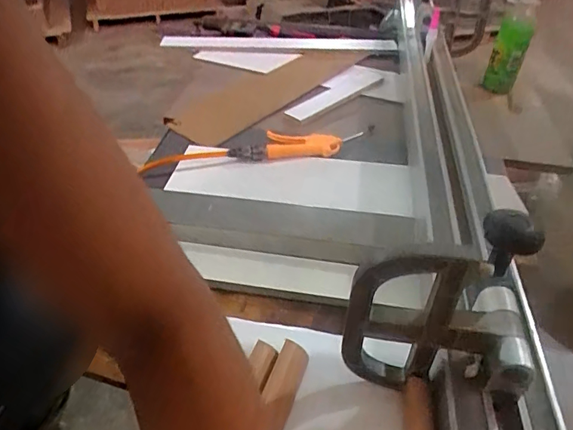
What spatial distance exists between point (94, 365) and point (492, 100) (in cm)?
97.5

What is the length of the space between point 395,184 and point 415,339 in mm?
424

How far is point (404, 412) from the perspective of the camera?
0.42 meters

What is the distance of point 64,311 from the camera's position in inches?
9.64

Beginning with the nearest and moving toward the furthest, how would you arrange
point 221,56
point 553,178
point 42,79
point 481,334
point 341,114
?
point 42,79 → point 481,334 → point 341,114 → point 221,56 → point 553,178

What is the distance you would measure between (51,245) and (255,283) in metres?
0.35

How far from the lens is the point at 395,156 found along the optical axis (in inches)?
31.28

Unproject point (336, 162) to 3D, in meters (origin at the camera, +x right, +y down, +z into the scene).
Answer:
(0.086, -0.089, 0.782)

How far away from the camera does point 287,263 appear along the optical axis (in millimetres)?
609

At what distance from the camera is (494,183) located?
817mm

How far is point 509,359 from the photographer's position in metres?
0.35

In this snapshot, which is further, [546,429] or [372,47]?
[372,47]

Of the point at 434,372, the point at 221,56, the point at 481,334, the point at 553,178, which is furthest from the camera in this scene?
the point at 553,178

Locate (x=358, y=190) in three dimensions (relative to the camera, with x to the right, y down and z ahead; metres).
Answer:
(0.123, -0.041, 0.787)

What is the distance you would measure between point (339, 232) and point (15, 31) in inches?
18.09

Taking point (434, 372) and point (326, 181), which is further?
point (326, 181)

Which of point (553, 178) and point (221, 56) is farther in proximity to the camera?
point (553, 178)

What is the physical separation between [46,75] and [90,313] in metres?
0.12

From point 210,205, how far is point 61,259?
420mm

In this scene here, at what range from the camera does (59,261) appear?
0.764ft

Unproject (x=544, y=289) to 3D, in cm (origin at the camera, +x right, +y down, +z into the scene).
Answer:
(88.0, 25.4, 157.2)

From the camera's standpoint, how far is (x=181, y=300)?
0.823 ft

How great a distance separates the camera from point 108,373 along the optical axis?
48.2 cm
